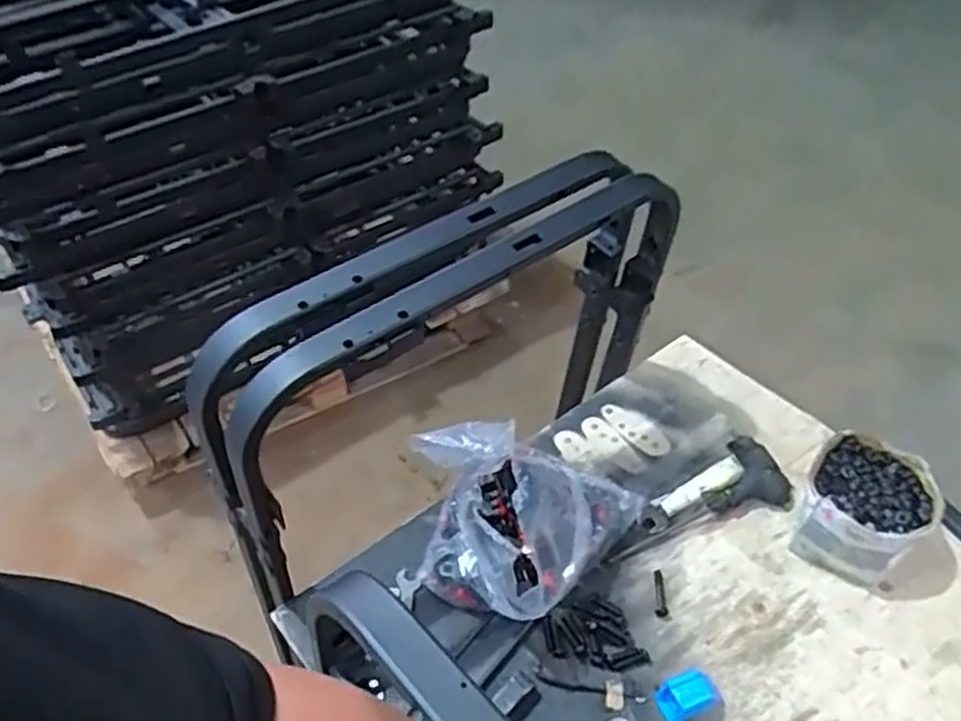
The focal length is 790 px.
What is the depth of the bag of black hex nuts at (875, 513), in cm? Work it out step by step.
Edges: (810, 467), (940, 526)
Real span ≈ 13.7 cm
Apparent span = √((940 - 810)² + (526 - 467)²) = 143 px
Depth = focal length · real span / apparent span = 790 · 13.7 / 143 = 75.7 cm
